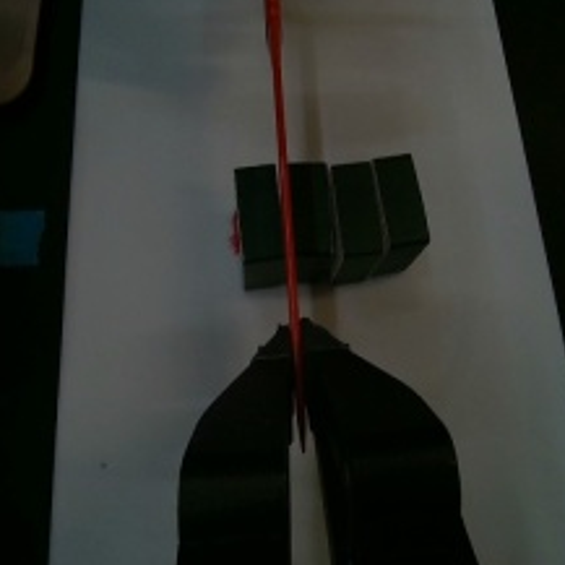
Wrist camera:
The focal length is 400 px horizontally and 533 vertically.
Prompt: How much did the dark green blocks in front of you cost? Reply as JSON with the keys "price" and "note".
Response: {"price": null, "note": "I can't tell the price from the photo"}

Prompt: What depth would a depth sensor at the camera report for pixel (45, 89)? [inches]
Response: 9.4

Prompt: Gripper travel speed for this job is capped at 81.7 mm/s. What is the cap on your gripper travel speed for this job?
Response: 81.7 mm/s

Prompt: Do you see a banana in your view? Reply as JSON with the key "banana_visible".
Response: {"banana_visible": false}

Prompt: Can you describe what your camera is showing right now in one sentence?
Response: A dim view of a white surface with a row of dark green blocks on it, a thin red stick-like object passing over them, and my black gripper fingers at the bottom.

